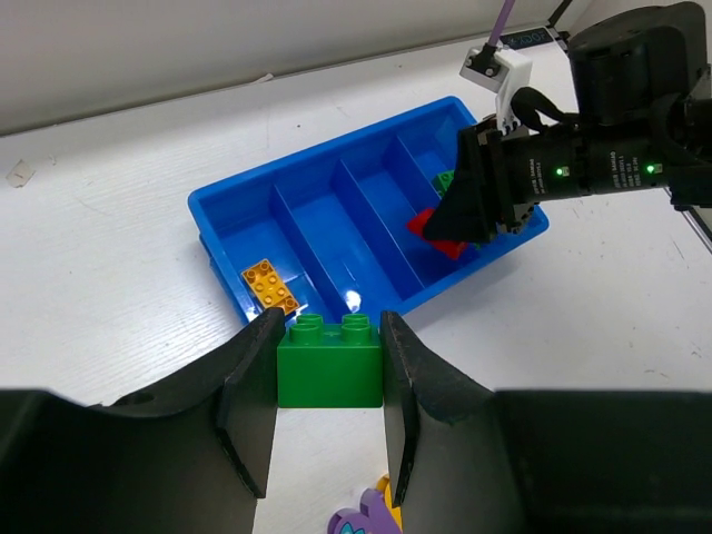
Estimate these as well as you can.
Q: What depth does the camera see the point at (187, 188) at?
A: 19.7 inches
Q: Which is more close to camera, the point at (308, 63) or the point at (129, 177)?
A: the point at (129, 177)
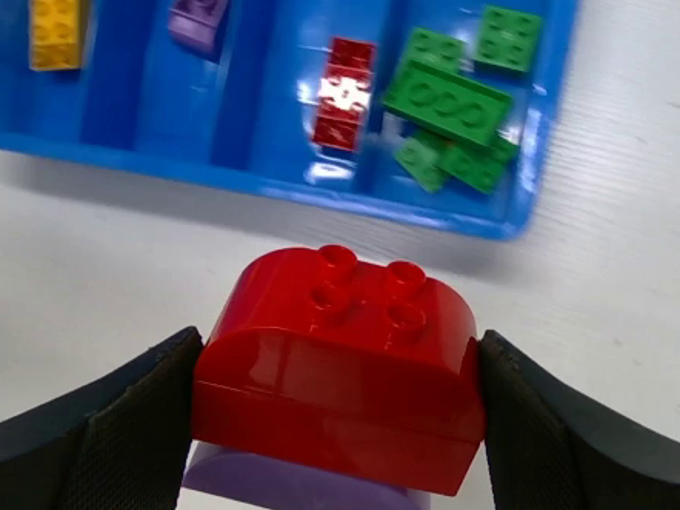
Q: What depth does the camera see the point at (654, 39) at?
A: 13.4 inches
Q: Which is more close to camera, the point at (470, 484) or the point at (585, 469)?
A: the point at (585, 469)
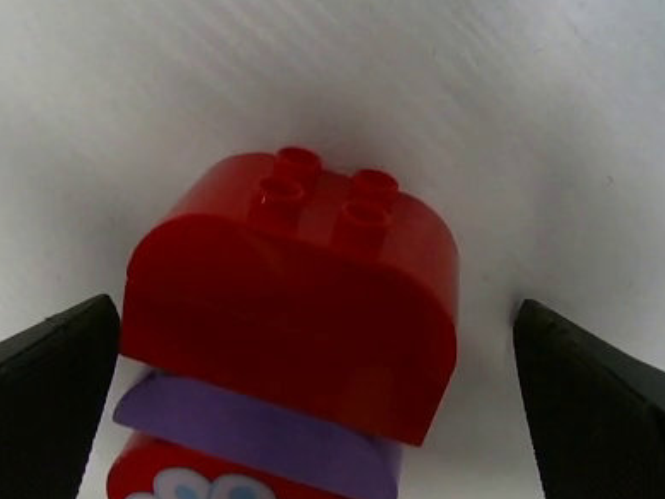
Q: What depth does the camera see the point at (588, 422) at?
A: 4.1 inches
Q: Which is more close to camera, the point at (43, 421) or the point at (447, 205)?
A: the point at (43, 421)
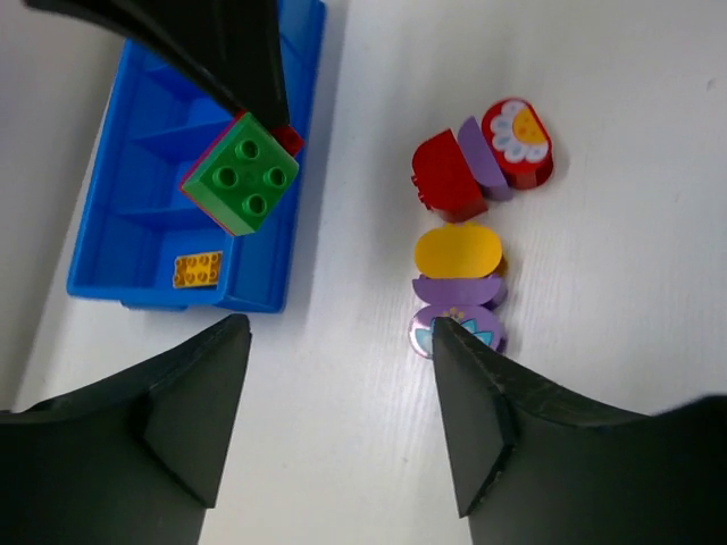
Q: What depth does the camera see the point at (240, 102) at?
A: 7.8 inches
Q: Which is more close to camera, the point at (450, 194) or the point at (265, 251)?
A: the point at (450, 194)
